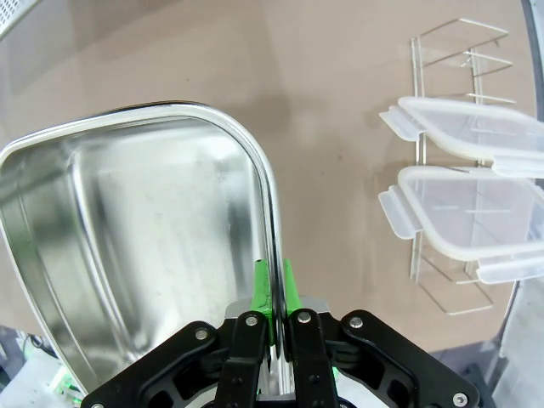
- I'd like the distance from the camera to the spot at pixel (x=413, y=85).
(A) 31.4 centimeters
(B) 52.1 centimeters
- A
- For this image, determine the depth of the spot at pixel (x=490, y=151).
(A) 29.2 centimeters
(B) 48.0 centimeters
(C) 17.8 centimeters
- C
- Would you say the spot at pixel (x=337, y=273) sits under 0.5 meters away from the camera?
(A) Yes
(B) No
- A
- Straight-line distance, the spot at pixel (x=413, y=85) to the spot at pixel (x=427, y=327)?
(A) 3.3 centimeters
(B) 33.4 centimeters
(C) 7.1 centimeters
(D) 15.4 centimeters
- B
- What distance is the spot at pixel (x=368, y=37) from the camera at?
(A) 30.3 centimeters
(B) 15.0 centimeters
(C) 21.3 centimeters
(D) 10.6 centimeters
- A
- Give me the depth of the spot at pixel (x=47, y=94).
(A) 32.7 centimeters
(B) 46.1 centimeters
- A
